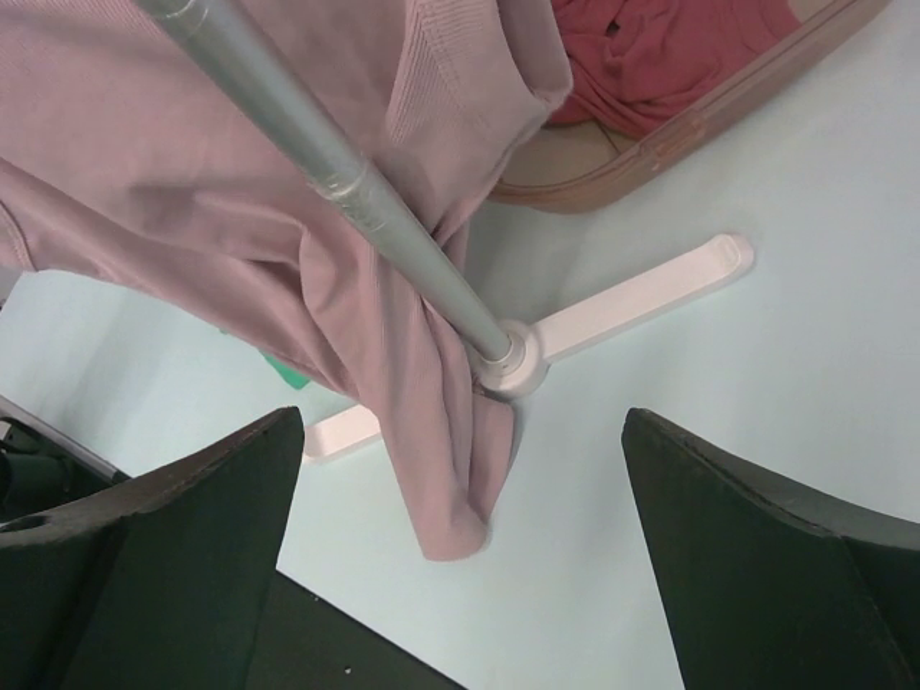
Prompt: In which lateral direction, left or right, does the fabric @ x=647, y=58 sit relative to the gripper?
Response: right

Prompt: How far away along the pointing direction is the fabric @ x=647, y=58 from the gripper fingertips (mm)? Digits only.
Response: 349

